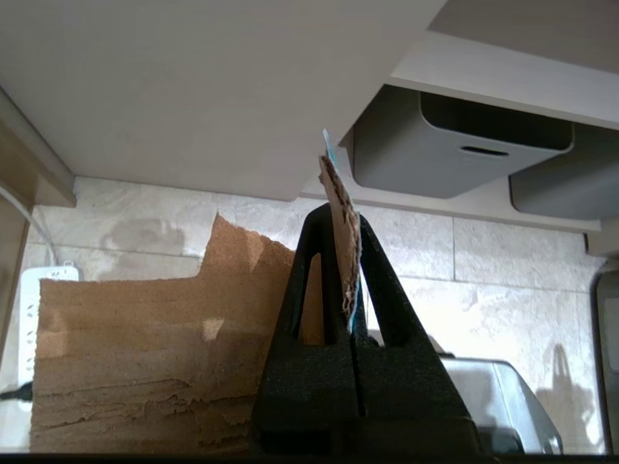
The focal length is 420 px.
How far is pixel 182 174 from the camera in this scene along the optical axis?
714mm

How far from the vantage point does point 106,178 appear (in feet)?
2.48

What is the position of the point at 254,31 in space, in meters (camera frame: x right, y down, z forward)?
(-0.048, -0.173, 0.364)

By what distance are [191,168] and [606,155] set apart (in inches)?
27.16

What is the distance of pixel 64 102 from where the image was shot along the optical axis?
1.597 ft

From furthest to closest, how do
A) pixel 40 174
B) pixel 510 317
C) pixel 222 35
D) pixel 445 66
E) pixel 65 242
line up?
pixel 510 317 → pixel 65 242 → pixel 40 174 → pixel 445 66 → pixel 222 35

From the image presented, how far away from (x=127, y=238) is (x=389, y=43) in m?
0.60

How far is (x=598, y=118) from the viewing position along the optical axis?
51.3cm

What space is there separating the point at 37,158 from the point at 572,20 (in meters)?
0.73

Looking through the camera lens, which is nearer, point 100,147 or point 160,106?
point 160,106

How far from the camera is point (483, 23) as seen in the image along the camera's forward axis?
49.6 cm

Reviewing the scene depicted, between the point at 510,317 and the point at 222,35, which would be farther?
the point at 510,317

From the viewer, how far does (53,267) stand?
72.0 centimetres

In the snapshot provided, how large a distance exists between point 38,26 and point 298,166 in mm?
380

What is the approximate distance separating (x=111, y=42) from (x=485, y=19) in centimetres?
41.1

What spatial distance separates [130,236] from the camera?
2.537 feet

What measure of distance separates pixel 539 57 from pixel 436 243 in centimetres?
47.8

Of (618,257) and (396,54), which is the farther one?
(618,257)

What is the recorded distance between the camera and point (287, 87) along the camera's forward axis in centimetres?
44.7

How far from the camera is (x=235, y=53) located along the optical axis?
1.292 feet

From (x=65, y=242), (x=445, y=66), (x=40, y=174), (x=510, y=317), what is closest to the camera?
(x=445, y=66)

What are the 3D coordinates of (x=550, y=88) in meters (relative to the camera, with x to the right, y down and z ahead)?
(0.284, -0.169, 0.501)

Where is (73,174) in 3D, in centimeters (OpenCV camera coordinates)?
(-42.9, -10.3, 74.8)
